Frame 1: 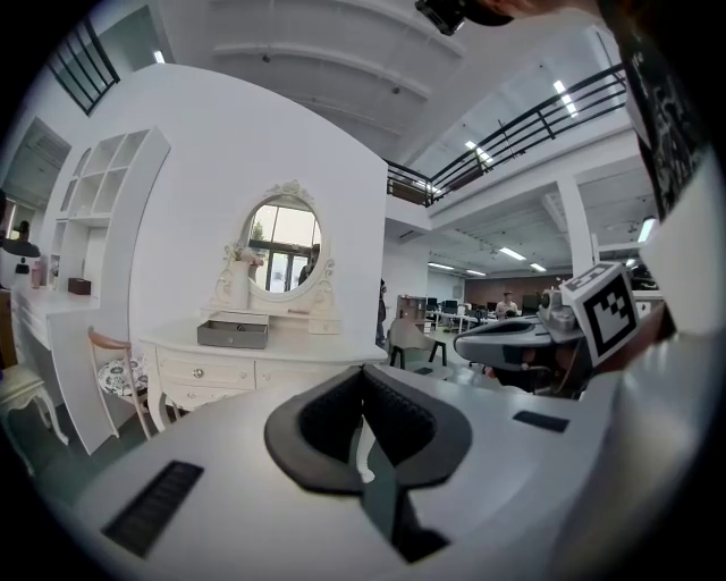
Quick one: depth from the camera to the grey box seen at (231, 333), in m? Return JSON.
{"result_m": 0.47}
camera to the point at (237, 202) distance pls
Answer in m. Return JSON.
{"result_m": 0.79}
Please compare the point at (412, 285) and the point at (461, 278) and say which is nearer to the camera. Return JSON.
{"result": "point at (412, 285)"}
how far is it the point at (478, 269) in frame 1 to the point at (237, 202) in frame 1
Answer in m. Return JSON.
{"result_m": 6.38}
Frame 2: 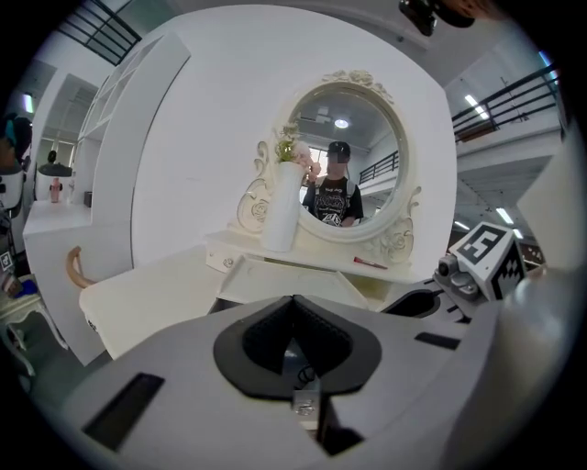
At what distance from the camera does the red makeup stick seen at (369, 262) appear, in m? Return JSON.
{"result_m": 0.41}
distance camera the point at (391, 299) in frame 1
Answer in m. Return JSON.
{"result_m": 4.08}
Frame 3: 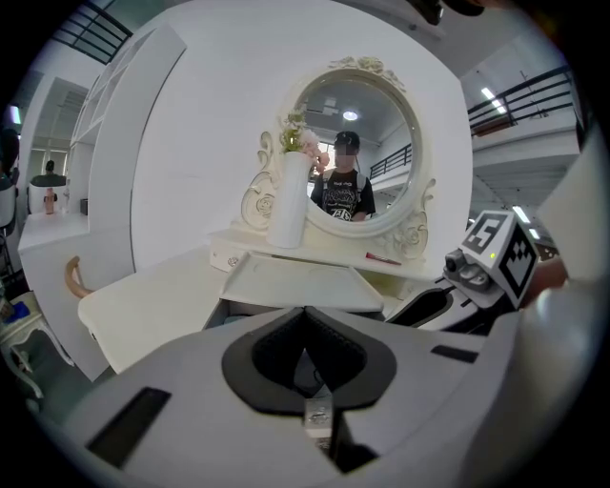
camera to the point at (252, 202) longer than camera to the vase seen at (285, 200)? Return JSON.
{"result": true}
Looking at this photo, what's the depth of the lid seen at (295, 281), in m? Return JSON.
{"result_m": 0.23}
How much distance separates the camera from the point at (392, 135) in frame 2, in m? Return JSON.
{"result_m": 0.41}
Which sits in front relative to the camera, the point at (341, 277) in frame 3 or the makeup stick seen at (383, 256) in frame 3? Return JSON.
{"result": "point at (341, 277) in frame 3"}
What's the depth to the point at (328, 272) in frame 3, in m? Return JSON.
{"result_m": 0.29}
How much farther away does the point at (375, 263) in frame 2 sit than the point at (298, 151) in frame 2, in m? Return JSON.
{"result_m": 0.09}
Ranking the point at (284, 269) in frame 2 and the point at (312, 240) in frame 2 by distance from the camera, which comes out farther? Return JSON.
{"result": "point at (312, 240) in frame 2"}
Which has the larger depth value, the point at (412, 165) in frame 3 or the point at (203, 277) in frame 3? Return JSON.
{"result": "point at (412, 165) in frame 3"}
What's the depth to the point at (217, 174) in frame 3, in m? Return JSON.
{"result_m": 0.41}
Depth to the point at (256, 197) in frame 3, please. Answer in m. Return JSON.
{"result_m": 0.41}
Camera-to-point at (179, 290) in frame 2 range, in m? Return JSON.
{"result_m": 0.24}
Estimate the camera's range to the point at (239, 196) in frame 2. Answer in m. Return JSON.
{"result_m": 0.44}
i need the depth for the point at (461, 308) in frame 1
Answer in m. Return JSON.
{"result_m": 5.29}
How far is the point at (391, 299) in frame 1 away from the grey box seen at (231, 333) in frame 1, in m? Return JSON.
{"result_m": 3.78}
